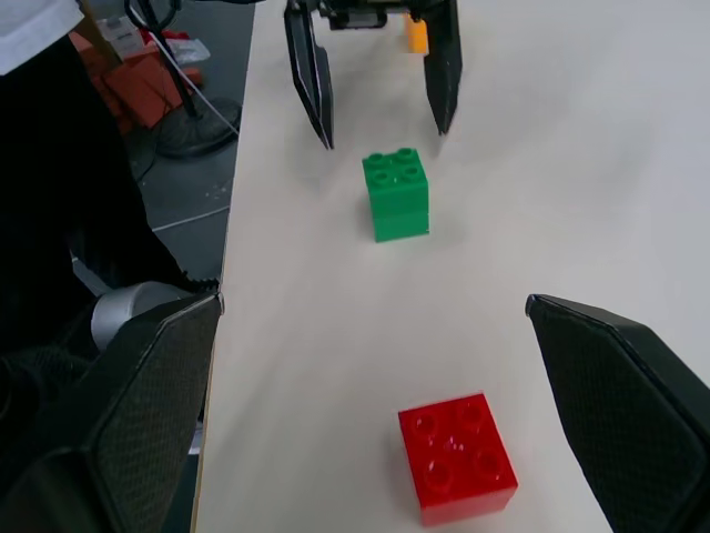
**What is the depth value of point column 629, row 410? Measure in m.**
0.067m

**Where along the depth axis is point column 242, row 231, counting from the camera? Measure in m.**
0.267m

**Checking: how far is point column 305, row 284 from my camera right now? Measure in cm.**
23.2cm

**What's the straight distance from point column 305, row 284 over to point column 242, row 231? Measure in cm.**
6.2cm

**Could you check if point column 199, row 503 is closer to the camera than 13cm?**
no

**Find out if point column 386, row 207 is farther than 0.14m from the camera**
yes

